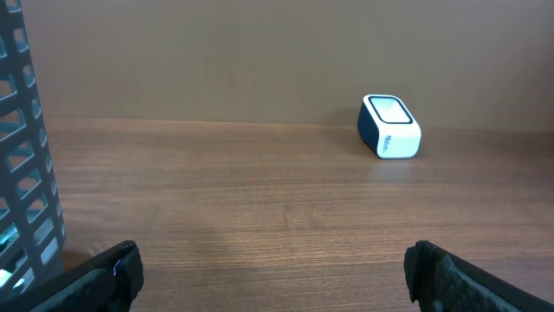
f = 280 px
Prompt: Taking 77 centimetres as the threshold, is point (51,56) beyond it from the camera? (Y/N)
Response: N.

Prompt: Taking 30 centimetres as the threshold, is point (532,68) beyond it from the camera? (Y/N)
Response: Y.

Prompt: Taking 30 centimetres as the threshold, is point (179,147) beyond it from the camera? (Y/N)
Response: Y.

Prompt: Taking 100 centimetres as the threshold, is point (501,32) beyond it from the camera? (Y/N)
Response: N.

